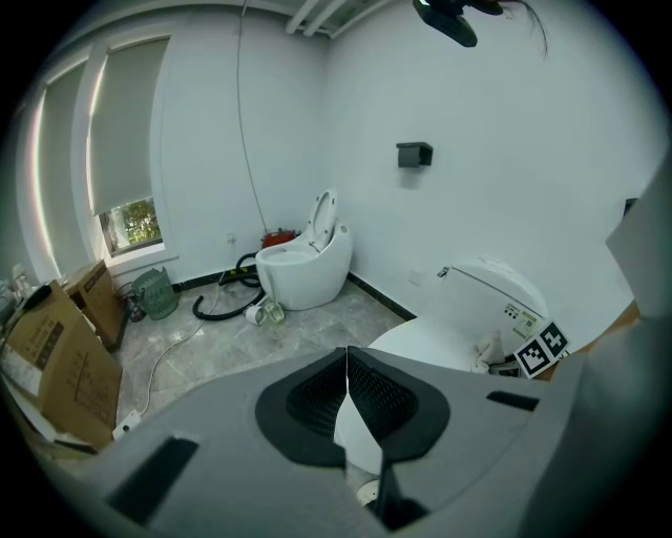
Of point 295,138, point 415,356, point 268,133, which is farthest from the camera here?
point 295,138

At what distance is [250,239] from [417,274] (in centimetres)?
145.5

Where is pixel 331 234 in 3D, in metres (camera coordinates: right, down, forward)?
(-0.058, -0.214, 0.965)

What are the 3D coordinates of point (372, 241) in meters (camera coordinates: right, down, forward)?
(0.239, -0.214, 1.177)

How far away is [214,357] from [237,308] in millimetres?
430

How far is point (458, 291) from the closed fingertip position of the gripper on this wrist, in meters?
0.554

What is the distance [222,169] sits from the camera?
39.26 inches

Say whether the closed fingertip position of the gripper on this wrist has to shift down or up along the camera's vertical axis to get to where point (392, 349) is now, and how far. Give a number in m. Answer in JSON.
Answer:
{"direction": "down", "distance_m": 0.170}

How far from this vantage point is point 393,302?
1134mm

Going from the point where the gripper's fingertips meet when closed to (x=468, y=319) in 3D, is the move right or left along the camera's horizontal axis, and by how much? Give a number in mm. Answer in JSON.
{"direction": "right", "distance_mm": 438}

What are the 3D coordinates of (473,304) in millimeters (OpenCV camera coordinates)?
(449, 118, 441)

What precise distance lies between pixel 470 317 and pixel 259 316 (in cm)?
111.4

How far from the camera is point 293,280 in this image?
0.929 m

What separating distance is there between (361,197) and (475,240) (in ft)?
2.692

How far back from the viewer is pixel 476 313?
433 millimetres

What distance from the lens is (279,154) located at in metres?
1.195

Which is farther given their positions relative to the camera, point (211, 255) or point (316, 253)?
point (211, 255)

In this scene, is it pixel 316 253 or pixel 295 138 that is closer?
pixel 316 253

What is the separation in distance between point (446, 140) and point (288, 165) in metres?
1.274

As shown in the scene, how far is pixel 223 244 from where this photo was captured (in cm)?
125.4

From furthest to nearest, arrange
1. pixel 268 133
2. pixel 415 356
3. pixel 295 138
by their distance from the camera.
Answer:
pixel 295 138, pixel 268 133, pixel 415 356

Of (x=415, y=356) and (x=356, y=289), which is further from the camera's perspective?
(x=356, y=289)

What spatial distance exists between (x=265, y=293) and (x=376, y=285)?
90.6 centimetres

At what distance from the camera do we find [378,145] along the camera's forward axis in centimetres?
89.0

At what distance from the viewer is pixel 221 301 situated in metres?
1.101

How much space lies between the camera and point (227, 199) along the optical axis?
3.697 ft

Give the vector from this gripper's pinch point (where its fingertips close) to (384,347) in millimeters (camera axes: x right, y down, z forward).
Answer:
(114, 162, 295)
